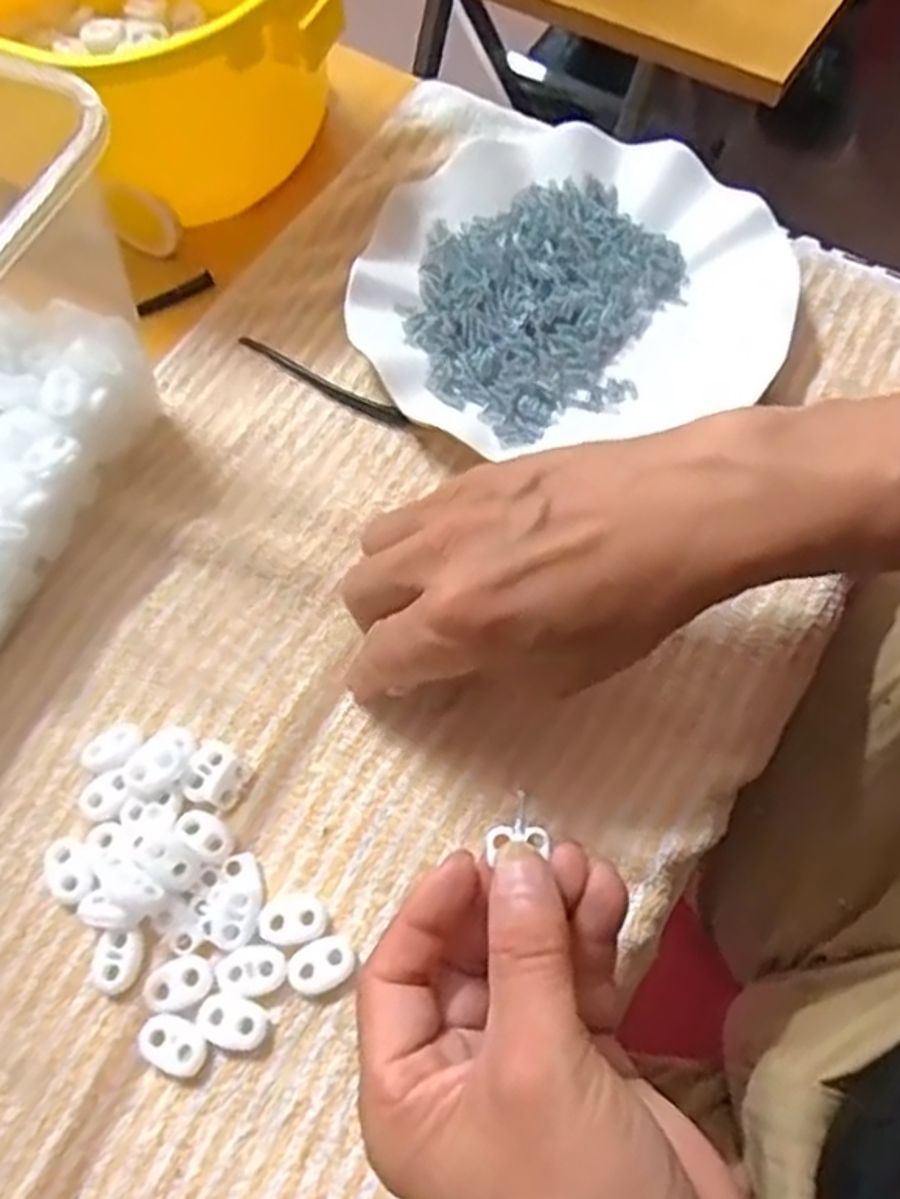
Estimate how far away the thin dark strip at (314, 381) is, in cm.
41.0
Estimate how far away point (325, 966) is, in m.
0.306
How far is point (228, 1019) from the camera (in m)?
0.298
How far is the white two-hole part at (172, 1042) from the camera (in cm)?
30.0
